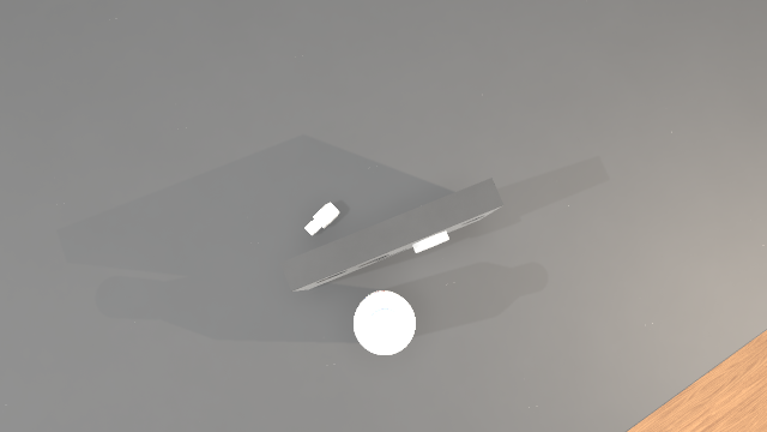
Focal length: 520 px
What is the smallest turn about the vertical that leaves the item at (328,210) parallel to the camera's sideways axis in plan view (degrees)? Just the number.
43
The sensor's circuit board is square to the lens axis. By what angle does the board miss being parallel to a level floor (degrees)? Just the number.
7
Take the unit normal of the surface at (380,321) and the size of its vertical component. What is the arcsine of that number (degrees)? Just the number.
90
